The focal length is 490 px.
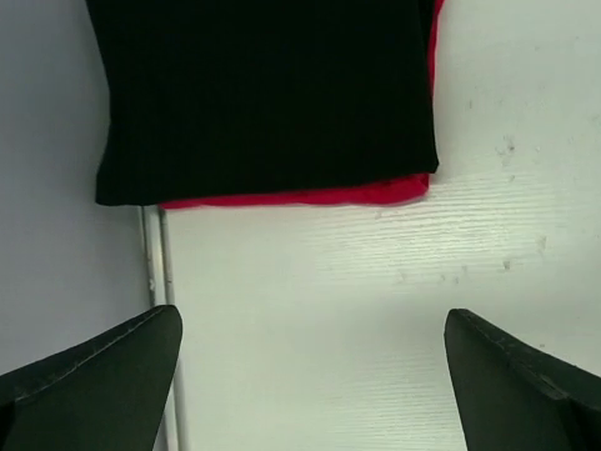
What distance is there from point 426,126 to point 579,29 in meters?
0.133

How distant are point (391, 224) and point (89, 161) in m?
0.272

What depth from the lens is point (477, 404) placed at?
11.1 centimetres

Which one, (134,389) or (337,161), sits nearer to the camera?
(134,389)

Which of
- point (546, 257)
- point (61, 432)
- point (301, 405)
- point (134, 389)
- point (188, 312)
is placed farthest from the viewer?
point (188, 312)

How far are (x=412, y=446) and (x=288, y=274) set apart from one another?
0.165 metres

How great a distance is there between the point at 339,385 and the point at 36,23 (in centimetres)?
37.7

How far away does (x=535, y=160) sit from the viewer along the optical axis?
345 mm

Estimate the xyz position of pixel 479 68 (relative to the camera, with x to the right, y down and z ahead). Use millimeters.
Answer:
(133, -116, 362)

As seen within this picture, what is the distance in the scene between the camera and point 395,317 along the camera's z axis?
1.204 ft

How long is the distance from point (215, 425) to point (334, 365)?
0.390ft

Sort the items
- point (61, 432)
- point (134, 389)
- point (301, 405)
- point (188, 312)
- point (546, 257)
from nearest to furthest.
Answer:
point (61, 432)
point (134, 389)
point (546, 257)
point (301, 405)
point (188, 312)

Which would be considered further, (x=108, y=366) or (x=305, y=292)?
(x=305, y=292)

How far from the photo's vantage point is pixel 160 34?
1.336 ft

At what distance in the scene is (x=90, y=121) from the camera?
1.491 ft

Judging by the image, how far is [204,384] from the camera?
413 millimetres

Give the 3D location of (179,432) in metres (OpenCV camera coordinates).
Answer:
(-0.106, 0.182, 0.420)

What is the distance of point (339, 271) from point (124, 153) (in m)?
0.199

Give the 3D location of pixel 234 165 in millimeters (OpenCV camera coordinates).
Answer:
(-50, -46, 385)

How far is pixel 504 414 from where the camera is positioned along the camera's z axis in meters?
0.095

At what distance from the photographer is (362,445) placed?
367mm

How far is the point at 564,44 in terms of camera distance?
0.346m

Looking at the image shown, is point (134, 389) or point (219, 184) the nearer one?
point (134, 389)
